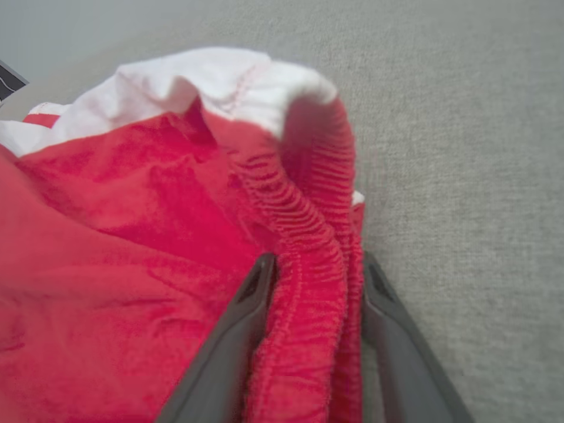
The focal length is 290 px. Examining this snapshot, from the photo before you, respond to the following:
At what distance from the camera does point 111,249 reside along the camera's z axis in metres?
0.124

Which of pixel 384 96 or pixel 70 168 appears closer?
pixel 384 96

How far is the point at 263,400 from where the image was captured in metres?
0.069

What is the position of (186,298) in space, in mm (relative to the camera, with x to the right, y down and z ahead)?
(-35, 32, 108)

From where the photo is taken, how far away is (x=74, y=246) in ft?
0.420

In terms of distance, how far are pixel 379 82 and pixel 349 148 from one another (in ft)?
0.168

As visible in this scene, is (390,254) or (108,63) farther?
(108,63)

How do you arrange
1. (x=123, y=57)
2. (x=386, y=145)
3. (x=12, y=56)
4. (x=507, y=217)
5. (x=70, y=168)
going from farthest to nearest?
1. (x=12, y=56)
2. (x=123, y=57)
3. (x=70, y=168)
4. (x=386, y=145)
5. (x=507, y=217)

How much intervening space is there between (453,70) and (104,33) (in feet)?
2.617

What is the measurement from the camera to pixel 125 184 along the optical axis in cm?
13.6

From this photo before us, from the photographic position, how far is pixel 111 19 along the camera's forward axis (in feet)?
2.128

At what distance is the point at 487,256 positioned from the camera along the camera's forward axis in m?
0.073

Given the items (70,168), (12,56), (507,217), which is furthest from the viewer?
(12,56)

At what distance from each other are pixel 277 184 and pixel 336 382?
0.186 feet

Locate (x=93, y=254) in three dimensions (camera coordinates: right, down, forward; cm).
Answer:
(-7.8, 1.8, 12.6)

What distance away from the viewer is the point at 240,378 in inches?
2.66

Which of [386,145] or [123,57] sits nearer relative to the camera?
[386,145]

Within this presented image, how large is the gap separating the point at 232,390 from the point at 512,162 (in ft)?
0.329

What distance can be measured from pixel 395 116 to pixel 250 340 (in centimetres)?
9.4

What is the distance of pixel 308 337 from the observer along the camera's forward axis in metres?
0.076

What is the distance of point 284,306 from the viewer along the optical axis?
8.5 cm

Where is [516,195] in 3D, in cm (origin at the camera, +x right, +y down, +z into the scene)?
(6.8, -0.5, 7.7)

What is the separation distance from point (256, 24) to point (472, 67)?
0.462 feet
